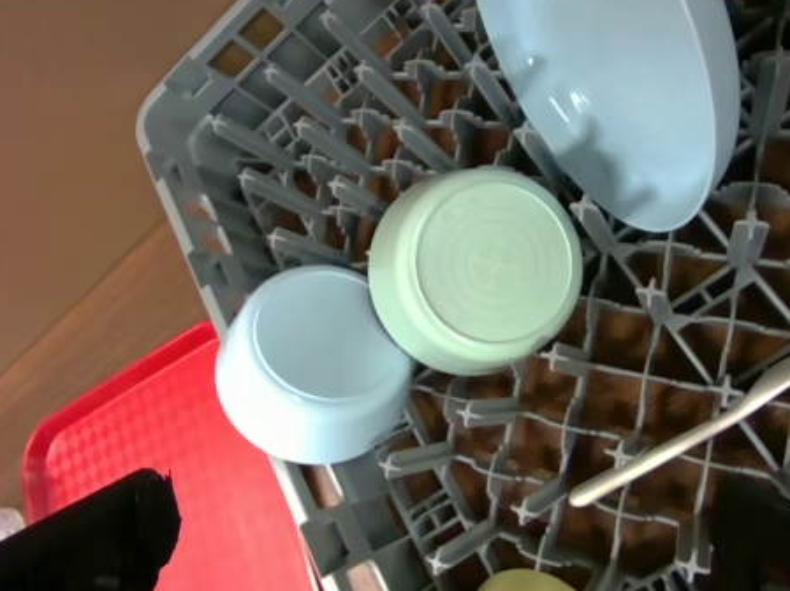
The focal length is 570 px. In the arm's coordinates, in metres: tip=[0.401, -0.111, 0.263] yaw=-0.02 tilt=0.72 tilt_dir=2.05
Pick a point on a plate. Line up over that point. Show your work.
Plate: pixel (611, 43)
Where the gripper would land: (615, 431)
Error right in the image ~ 0.018 m
Error up in the image ~ 0.182 m
Image right, in the arm's axes = (cos(yaw), sin(yaw)) = (cos(-0.02), sin(-0.02)) = (1.000, -0.020)
Image up, in the arm's axes = (-sin(yaw), cos(yaw)) = (0.020, 1.000)
Move = error right * image right + error up * image up = 0.018 * (1.000, -0.020) + 0.182 * (0.020, 1.000) = (0.022, 0.182) m
New position = tip + move = (0.401, -0.111) + (0.022, 0.182) = (0.423, 0.071) m
Distance to move = sqrt(0.022**2 + 0.182**2) = 0.183 m
Lined up before moving (within 0.02 m)? 0.183 >= 0.02, so no
